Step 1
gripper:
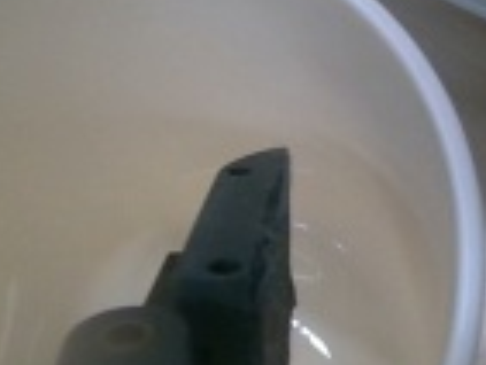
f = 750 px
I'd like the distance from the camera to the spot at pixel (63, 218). 14.7 centimeters
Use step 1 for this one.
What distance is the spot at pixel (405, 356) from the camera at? 14.9 centimeters
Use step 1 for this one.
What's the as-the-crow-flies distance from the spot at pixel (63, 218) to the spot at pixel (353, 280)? 5.9 centimeters
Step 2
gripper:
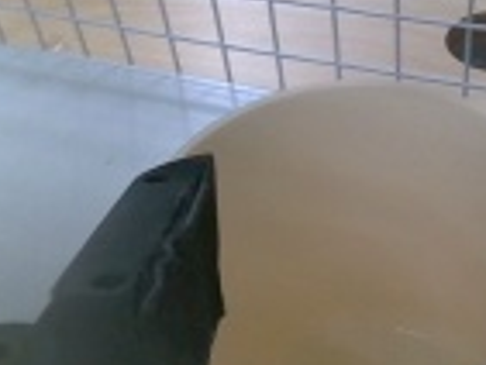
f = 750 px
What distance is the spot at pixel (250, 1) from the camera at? 38.9 centimeters
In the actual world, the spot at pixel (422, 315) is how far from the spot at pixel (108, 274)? 14.3 centimeters
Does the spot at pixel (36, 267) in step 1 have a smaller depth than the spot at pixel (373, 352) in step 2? yes
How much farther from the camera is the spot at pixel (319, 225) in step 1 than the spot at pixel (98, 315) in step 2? 8.8 centimeters
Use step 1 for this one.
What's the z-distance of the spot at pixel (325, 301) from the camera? 15.7 centimeters
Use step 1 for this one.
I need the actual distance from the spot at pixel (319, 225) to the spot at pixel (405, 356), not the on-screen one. 3.3 centimeters
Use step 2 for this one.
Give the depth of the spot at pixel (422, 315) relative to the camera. 20.4 centimeters
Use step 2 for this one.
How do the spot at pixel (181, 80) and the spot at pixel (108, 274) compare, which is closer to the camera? the spot at pixel (108, 274)
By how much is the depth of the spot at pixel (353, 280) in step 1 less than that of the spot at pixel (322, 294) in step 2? 5.3 centimeters
